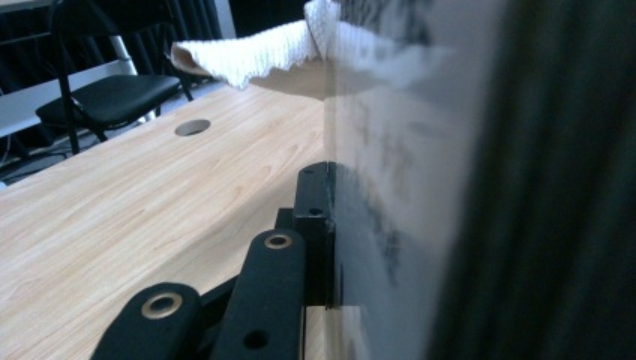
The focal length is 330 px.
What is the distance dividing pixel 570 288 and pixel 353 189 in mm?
49

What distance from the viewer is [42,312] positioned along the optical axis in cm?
23.1

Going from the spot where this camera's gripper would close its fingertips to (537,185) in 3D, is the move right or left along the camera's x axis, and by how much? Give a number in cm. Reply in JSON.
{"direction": "right", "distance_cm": 1.6}

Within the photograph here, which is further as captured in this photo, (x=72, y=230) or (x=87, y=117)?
(x=87, y=117)

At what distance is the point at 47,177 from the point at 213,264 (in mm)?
280

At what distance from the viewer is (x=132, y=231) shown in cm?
29.1

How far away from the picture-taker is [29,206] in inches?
13.30

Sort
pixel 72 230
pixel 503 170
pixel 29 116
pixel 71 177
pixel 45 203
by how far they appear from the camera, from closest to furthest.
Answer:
pixel 503 170 → pixel 72 230 → pixel 45 203 → pixel 71 177 → pixel 29 116

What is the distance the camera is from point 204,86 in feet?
7.629

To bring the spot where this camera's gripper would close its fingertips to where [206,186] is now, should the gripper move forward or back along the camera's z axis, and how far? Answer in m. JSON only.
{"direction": "forward", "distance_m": 0.223}

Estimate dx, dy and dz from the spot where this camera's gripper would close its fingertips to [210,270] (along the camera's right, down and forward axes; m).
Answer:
(-0.091, 0.061, 0.134)

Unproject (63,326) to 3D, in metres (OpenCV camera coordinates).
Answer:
(-0.173, 0.099, 0.220)

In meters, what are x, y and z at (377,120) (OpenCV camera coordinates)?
(0.012, -0.012, 0.064)

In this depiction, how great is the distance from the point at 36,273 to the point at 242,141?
23.4cm

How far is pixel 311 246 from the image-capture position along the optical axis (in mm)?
100

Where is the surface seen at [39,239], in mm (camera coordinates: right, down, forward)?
(-254, 53, 295)

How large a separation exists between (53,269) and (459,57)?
0.335 meters

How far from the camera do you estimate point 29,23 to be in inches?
58.78

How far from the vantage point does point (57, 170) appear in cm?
39.4

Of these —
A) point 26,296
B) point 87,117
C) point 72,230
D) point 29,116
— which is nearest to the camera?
point 26,296

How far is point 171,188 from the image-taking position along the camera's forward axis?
0.341m

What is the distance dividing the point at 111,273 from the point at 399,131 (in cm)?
27.8

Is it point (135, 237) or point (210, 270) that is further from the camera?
point (135, 237)

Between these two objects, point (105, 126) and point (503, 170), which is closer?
point (503, 170)

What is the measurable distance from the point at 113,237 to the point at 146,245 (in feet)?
0.122

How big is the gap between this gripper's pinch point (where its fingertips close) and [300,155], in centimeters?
26.0

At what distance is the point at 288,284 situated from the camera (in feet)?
0.225
